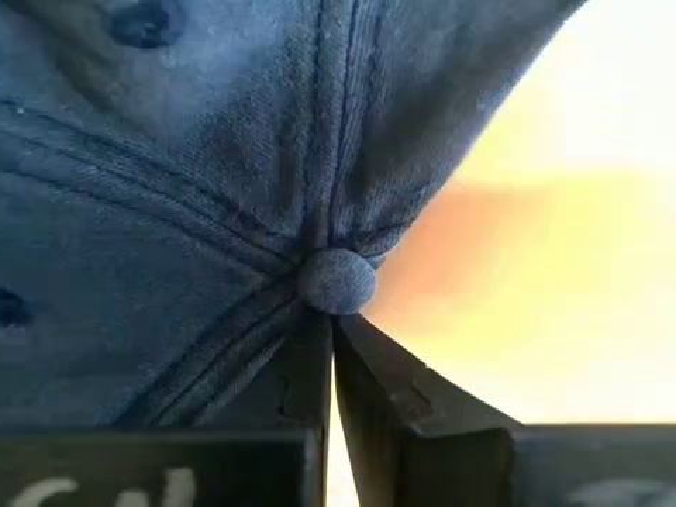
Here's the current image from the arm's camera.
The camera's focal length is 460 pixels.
Which is at a greater distance from the camera, the spot at column 303, row 352 or the spot at column 571, row 58? Use a full sentence.
Given the spot at column 303, row 352 and the spot at column 571, row 58, the farther one from the lens is the spot at column 571, row 58.
Which is at a greater distance from the camera, the spot at column 241, row 235 or the spot at column 361, row 379? Use a full sentence.
Given the spot at column 241, row 235 and the spot at column 361, row 379, the farther one from the lens is the spot at column 241, row 235.
the hat @ column 99, row 183 further than 50 mm from cam
yes
Does the gap between the lens and the spot at column 213, row 273 exceed 200 mm?
no
What's the camera's distance to the spot at column 464, row 96 in mm? Use a full sentence.
From the lens, the spot at column 464, row 96 is about 99 mm away.
What distance is the spot at column 296, row 59 from the camera at in mm? Use a full sentence.
Seen from the camera, the spot at column 296, row 59 lies at a depth of 92 mm.
